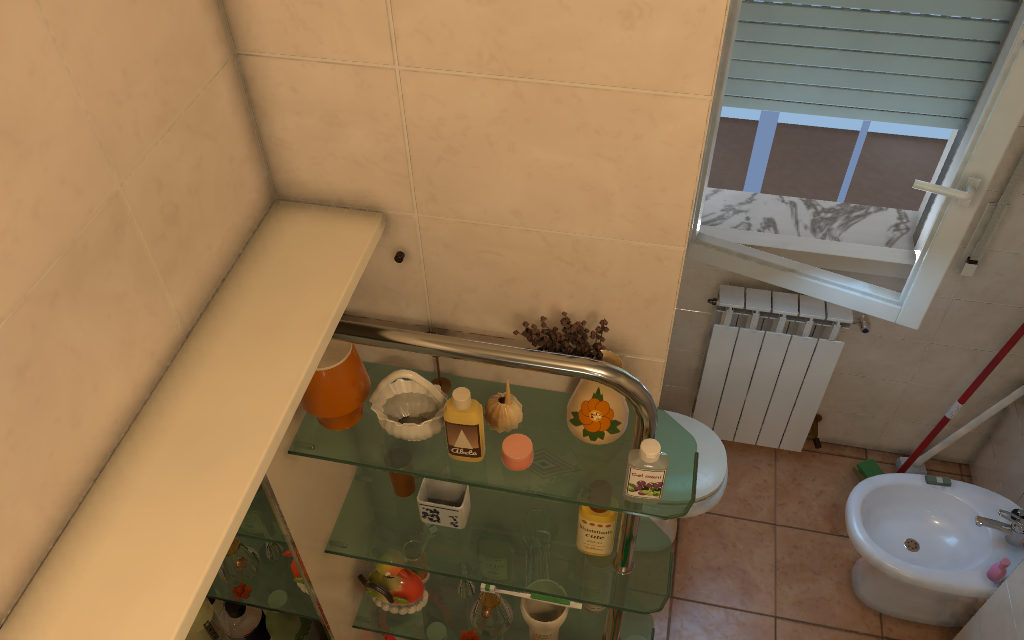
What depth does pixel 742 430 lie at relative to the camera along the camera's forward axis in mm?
3081

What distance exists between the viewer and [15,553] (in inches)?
27.63

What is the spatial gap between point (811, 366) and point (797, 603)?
789 mm

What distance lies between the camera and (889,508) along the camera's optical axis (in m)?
2.68

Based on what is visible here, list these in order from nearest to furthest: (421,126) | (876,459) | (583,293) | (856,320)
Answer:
1. (421,126)
2. (583,293)
3. (856,320)
4. (876,459)

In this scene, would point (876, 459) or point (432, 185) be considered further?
point (876, 459)

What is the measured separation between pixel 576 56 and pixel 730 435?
248.8cm

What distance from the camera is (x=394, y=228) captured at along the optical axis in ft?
3.52

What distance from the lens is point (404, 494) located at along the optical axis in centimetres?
143.7

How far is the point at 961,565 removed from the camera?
2544mm

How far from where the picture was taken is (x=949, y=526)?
2.64 metres

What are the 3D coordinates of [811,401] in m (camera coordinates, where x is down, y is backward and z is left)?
(0.280, -2.891, -1.030)

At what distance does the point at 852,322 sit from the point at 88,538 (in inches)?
92.31

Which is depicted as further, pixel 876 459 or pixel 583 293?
pixel 876 459

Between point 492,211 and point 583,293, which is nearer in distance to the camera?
point 492,211

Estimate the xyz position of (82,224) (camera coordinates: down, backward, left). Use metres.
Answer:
(-0.083, -0.728, 0.372)

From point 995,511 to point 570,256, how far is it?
2.17m

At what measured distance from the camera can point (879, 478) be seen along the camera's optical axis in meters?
2.65

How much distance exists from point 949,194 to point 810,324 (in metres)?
0.72

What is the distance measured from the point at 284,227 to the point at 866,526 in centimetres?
225.5

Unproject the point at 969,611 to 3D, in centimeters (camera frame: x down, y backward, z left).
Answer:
(92.6, -267.2, -145.4)

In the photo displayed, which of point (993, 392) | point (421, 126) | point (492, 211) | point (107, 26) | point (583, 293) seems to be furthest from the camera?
point (993, 392)

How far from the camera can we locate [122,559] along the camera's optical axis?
2.410ft
